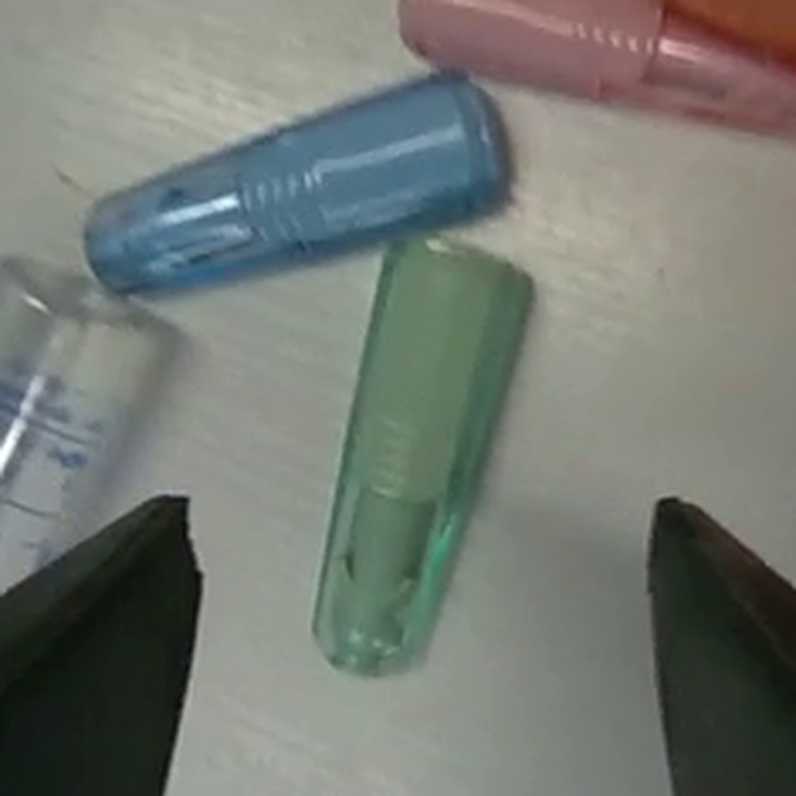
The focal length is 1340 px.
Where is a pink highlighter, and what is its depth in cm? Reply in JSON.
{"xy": [503, 5], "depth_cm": 24.4}
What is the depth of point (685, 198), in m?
0.249
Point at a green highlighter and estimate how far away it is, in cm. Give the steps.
Pixel: (452, 306)
Edges: (359, 673), (465, 249)
Span in pixels = sqrt((465 - 359)**2 + (673 - 249)**2) = 437 px
Real span ~ 8.4 cm
Distance = focal length * real span / span in pixels = 1340 * 8.4 / 437 = 25.8 cm
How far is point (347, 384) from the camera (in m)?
0.263
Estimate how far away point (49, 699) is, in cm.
9.9
